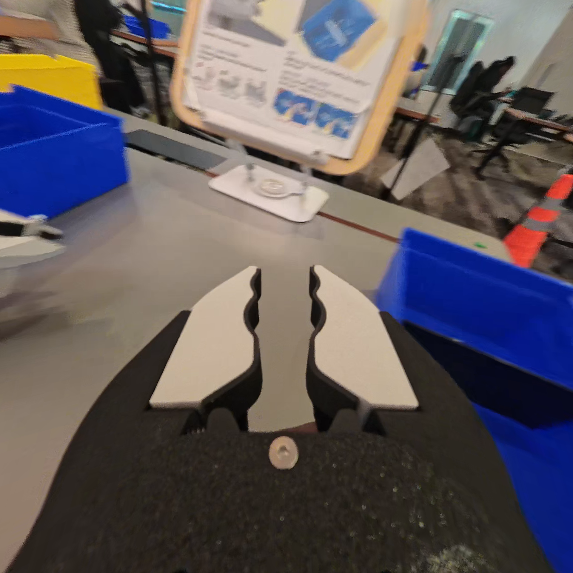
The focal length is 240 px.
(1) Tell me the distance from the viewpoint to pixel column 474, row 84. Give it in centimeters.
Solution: Looks like 427.5 centimeters.
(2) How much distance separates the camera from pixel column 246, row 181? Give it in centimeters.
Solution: Roughly 53.3 centimeters from the viewpoint.
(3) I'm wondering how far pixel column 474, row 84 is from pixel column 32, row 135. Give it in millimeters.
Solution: I'd say 6348 millimeters.
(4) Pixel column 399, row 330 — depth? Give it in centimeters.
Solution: Close to 8.5 centimeters.
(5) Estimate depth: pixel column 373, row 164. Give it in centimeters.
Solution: About 304.4 centimeters.
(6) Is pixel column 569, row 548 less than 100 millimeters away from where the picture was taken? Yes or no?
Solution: No
